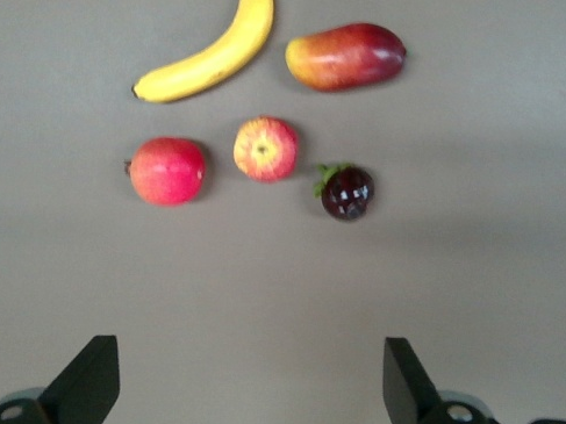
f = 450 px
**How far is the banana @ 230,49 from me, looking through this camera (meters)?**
0.460m

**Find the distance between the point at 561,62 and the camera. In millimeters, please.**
479mm

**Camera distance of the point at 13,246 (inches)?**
22.3in

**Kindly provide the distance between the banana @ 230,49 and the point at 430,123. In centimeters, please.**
23.5cm

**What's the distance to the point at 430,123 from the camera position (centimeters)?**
50.2cm

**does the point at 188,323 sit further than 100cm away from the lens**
no

